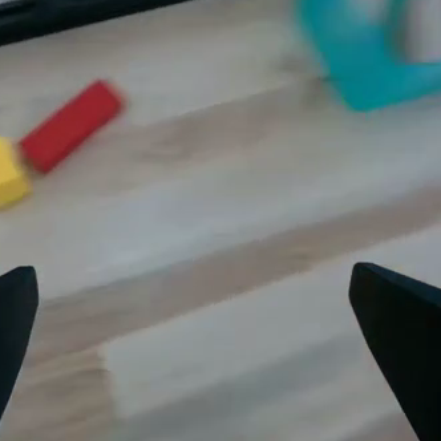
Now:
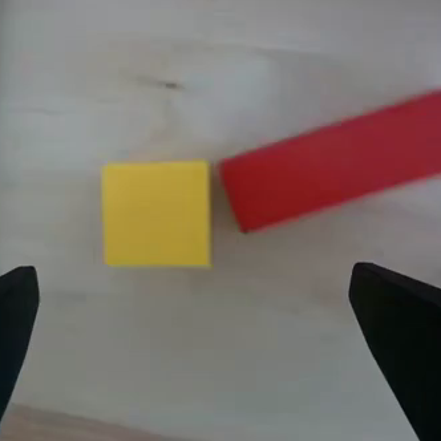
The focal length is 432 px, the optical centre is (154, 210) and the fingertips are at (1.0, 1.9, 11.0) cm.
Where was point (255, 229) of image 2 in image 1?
[49, 171]
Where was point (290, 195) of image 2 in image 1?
[53, 144]
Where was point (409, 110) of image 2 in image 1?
[83, 97]
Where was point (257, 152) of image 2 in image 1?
[31, 133]
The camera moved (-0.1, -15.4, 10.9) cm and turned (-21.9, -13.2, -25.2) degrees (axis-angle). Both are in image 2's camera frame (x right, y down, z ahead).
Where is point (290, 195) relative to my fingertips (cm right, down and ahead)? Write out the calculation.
In image 1: (53, 144)
Lens distortion: small
Without the rotation = (53, 144) rotated by (21.9, 13.2, 25.2) degrees = (227, -59)
Disparity in y = -59 - 195 = -254 px
Pixels from centre = -59 - 210 = -269 px
Depth = (focal length * move down - pixels from centre * move ahead) / disparity = (432 * (-15.4) - (-269) * 10.9) / (-254) = (-6652.8 - (-2932.1)) / (-254) = -3720.7 / (-254) = 14.6 cm
Right of the camera = (x - centre x) * depth / focal length = (290 - 154) * 14.6 / 432 = 4.6 cm
Down from the camera = (y - centre y) * depth / focal length = (195 - 210) * 14.6 / 432 = -0.5 cm
Offset = (right, down, depth) - fingertips = (4.6, -0.5, 14.6) - (1.0, 1.9, 11.0) = (3.6, -2.4, 3.6) cm
Between the fingers? no
